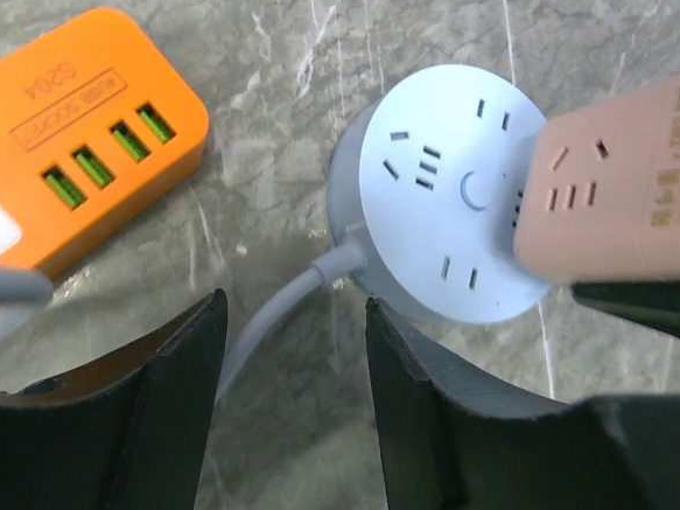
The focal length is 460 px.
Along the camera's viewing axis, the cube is 0.124 m out.
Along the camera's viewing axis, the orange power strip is 0.125 m out.
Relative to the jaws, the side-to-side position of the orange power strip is 0.061 m to the left.
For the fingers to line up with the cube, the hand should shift 0.090 m to the right.
